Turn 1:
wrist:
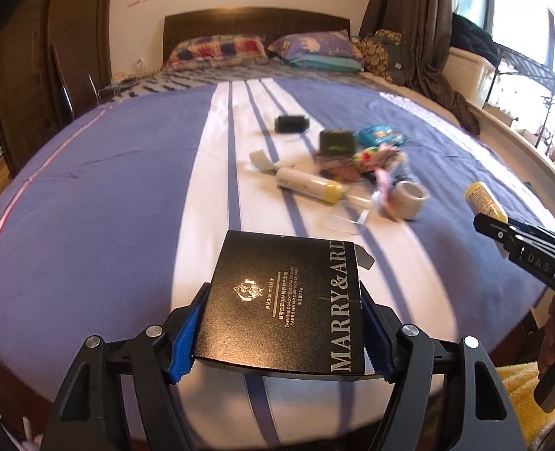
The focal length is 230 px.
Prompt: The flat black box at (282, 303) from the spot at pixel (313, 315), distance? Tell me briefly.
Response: Close to 1.4 cm.

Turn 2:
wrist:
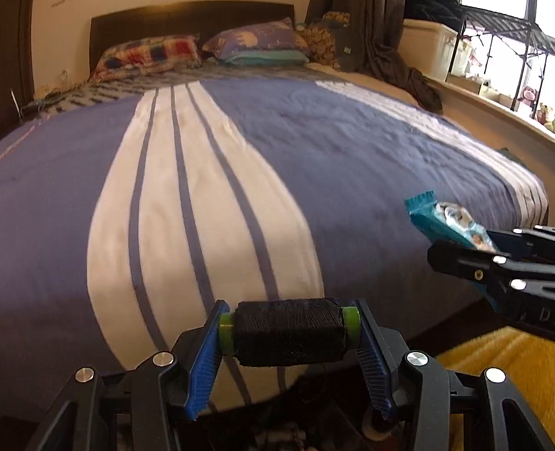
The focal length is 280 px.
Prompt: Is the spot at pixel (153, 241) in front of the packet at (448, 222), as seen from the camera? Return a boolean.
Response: false

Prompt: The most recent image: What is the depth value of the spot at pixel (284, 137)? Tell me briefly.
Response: Estimated at 41.4 cm.

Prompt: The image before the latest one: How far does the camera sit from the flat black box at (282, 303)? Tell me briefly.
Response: Somewhere near 9.3 cm.

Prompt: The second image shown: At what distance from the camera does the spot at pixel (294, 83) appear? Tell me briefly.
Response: Maybe 92.2 cm.

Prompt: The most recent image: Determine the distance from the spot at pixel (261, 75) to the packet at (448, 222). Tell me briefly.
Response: Looks like 120.2 cm.

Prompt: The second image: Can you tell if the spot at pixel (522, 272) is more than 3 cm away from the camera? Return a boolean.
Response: true

